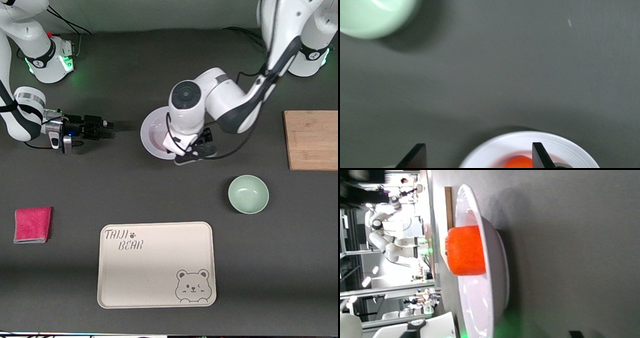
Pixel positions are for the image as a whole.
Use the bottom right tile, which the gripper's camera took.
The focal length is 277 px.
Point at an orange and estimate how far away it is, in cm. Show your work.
Pixel: (465, 251)
Endpoints: (461, 227), (467, 274)
Apparent size = sqrt((467 - 461)**2 + (274 - 227)**2) = 47 px
Real size ~ 5.8 cm
Depth = focal length * real size / apparent size = 277 * 5.8 / 47 = 34.2 cm
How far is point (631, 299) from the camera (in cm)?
12.8
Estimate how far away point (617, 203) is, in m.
0.131
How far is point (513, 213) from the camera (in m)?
0.272
